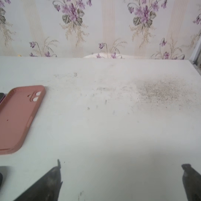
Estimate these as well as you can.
**Question:** Pick the farther one: the empty pink case near 7,124 or pixel 140,47.
**Answer:** It would be pixel 140,47.

**Question:** Compute the depth of pixel 14,145 in camera coordinates. Give it in centimeters.
**Answer:** About 23 centimetres.

**Question:** Does pixel 122,158 or pixel 140,116 sit farther from the camera?
**Answer:** I think pixel 140,116.

**Question:** From the camera, how far is pixel 69,176, in centimeters?
**Answer:** It's roughly 18 centimetres from the lens.

**Question:** Using depth, how far is the empty pink case near 7,124 from pixel 140,116, in centimeters?
**Answer:** I'd say 25 centimetres.

